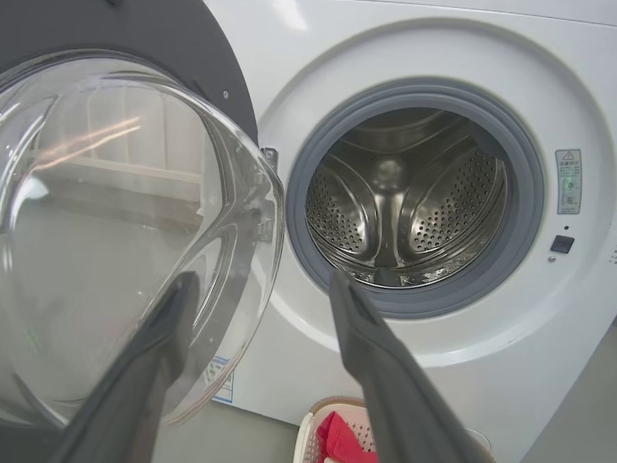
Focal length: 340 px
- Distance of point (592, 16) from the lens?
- 36.0 cm from the camera.
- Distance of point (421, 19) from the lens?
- 37.7 cm from the camera.
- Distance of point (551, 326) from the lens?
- 48.4 cm from the camera.
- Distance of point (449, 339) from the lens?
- 53.5 cm from the camera.
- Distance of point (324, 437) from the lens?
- 55.0 cm from the camera.
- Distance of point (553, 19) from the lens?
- 36.5 cm from the camera.
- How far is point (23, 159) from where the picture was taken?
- It's 14.9 cm away.
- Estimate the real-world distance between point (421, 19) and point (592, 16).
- About 16.9 cm.
